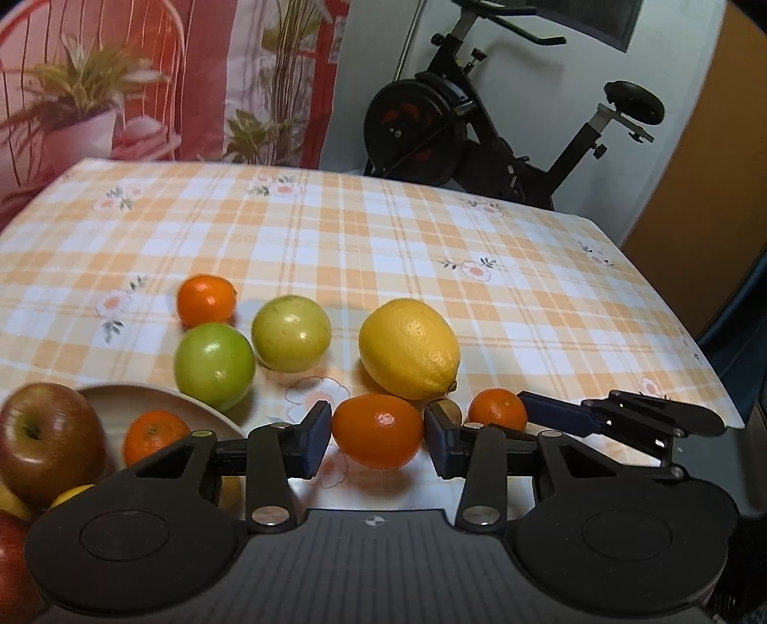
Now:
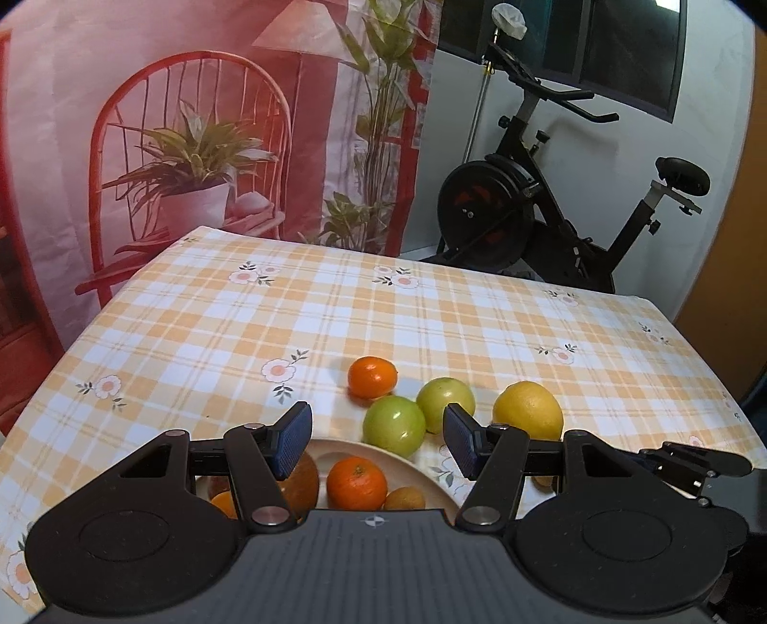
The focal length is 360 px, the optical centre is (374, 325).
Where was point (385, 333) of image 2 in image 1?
[244, 248]
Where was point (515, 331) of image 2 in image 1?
[415, 242]
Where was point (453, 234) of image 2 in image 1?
[379, 153]
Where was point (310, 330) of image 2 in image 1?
[158, 252]
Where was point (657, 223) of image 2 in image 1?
[603, 148]
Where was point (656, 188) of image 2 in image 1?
[604, 112]
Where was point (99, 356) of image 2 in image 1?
out of view
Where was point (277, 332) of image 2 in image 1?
[122, 259]
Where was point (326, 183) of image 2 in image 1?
[228, 101]
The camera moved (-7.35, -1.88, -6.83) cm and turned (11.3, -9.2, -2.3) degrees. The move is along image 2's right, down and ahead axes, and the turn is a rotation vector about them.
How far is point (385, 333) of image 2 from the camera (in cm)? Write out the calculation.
In image 1: (244, 248)
Lens distortion: too large to triangulate
Estimated depth ≈ 37.9 cm
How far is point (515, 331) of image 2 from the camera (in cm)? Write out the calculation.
In image 1: (415, 242)
Lens distortion: too large to triangulate
Estimated depth ≈ 41.5 cm
